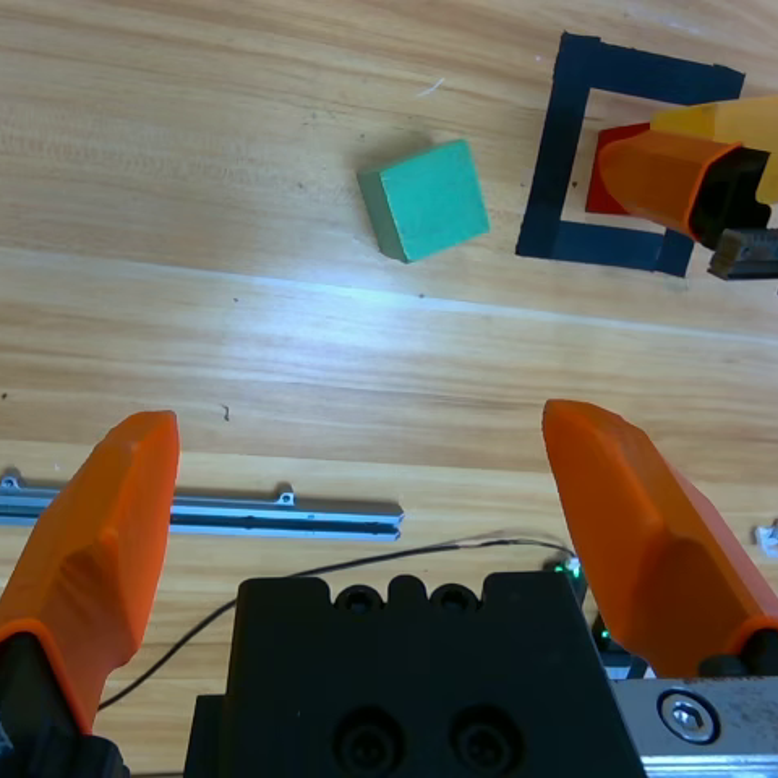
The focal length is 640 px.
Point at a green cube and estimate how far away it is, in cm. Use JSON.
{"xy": [425, 203], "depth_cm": 26.6}
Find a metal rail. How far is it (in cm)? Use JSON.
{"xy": [10, 503], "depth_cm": 30.1}
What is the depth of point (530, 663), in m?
0.065
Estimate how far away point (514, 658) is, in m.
0.065
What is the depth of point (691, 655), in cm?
9.0
